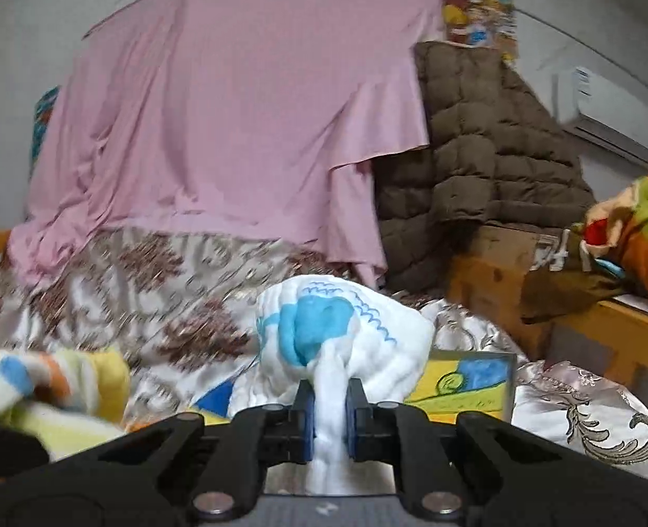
<question>At what distance from the camera does the wooden shelf at (638, 341) appear in millimetres? Reply in plain English.</question>
<answer>The estimated depth of the wooden shelf at (638, 341) from the camera is 341 millimeters.</answer>
<question>Tell me how far it is between the patterned satin bedspread at (156, 294) and the pink sheet at (230, 116). Answer in millimetres. Reply in plain English.</question>
<answer>Measured in 3D, the distance from the patterned satin bedspread at (156, 294) to the pink sheet at (230, 116) is 644 millimeters.</answer>
<question>In three-dimensional space, how far apart are the point at (365, 37) and the wooden shelf at (638, 341) in millimetres? Reply in plain English.</question>
<answer>The 3D distance between the point at (365, 37) and the wooden shelf at (638, 341) comes to 1195 millimeters.</answer>
<question>Please identify which of the patterned satin bedspread at (156, 294) and the point at (267, 334) is nearest the camera. Reply in plain English.</question>
<answer>Looking at the patterned satin bedspread at (156, 294) and the point at (267, 334), the camera sits closer to the point at (267, 334).</answer>
<question>The point at (419, 169) nearer to the lens than the pink sheet at (230, 116)? Yes or no?</question>
<answer>Yes</answer>
<question>For this image, determine the depth of the point at (414, 508). Answer in millimetres. Reply in plain English.</question>
<answer>The distance between the lens and the point at (414, 508) is 51 millimeters.</answer>
<question>How far from the point at (419, 169) is the point at (148, 102) in millimetres? Reply in plain English.</question>
<answer>Straight-line distance, the point at (148, 102) to the point at (419, 169): 845 millimeters.</answer>
